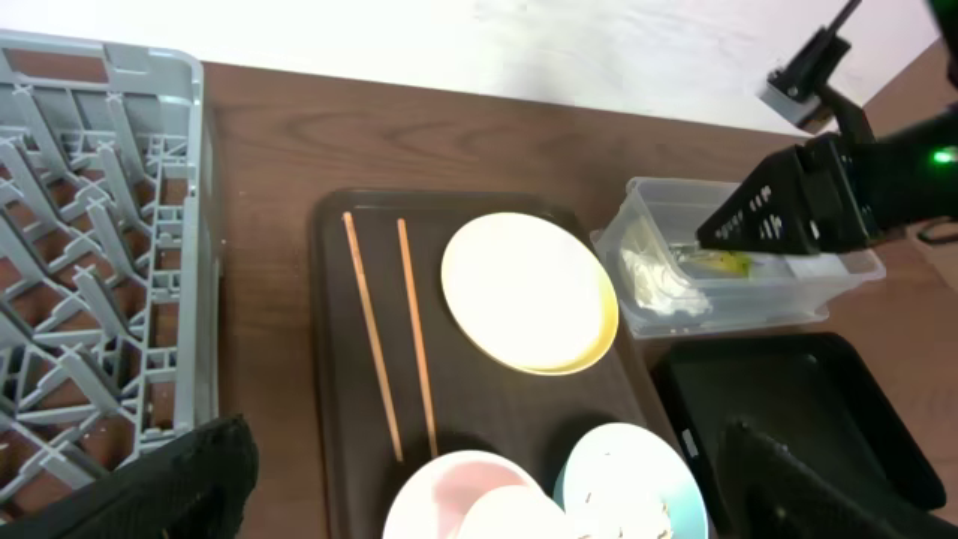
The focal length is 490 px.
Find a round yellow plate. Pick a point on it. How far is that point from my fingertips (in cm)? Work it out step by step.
Where the fingertips would meet: pixel (477, 442), depth ≈ 9.5 cm
Round yellow plate: pixel (527, 286), depth ≈ 49.3 cm
Ahead = object depth - fingertip depth = 49.3 - 9.5 = 39.8 cm
Right of the fingertips ≈ 4.7 cm
Down from the fingertips ≈ -1.7 cm
Distance = √(ahead² + right² + down²) = √(39.8² + 4.7² + (-1.7)²) = 40.1 cm
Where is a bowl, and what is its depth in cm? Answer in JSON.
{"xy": [626, 479], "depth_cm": 40.0}
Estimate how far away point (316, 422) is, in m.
0.361
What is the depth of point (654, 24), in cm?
64.5
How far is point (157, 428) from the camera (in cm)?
31.4
